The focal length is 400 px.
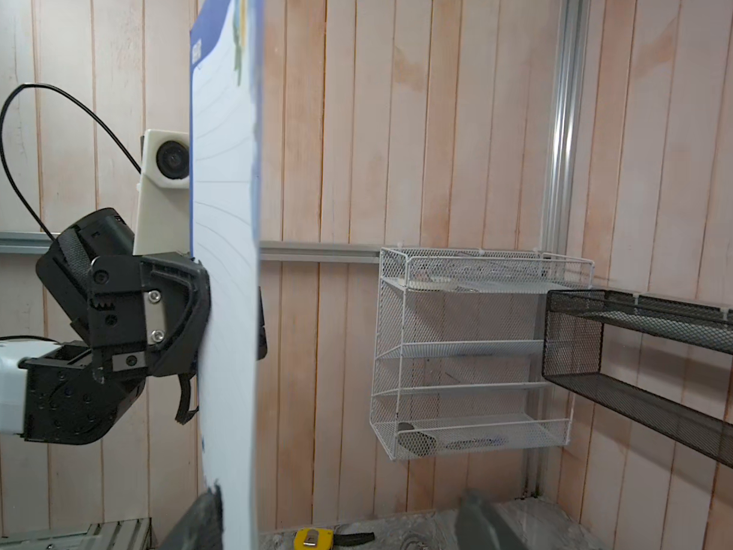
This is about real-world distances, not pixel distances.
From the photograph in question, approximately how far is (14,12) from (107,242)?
1.670 ft

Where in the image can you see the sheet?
(226, 243)

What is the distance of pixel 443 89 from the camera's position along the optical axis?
0.737 metres

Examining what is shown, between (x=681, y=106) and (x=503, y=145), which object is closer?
(x=681, y=106)

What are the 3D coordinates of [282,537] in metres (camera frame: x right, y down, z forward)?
(-0.133, 0.382, 0.610)

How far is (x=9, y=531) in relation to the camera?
576mm

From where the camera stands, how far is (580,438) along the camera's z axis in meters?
0.741

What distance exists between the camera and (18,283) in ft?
1.797

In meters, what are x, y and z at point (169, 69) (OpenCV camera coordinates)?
(-0.299, -0.289, 0.597)

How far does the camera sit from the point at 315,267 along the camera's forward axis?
0.680 m

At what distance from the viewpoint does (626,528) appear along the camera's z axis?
65.6cm

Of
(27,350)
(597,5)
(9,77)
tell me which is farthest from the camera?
(597,5)

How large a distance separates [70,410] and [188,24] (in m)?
0.552

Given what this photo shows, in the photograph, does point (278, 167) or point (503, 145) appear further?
point (503, 145)

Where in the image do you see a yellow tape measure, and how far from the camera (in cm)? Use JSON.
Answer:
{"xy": [311, 545], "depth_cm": 58.0}

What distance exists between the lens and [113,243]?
0.914 ft

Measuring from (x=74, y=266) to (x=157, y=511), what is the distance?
535 mm

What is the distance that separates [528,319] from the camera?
74.7 cm

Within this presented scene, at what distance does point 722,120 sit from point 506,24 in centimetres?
37.6
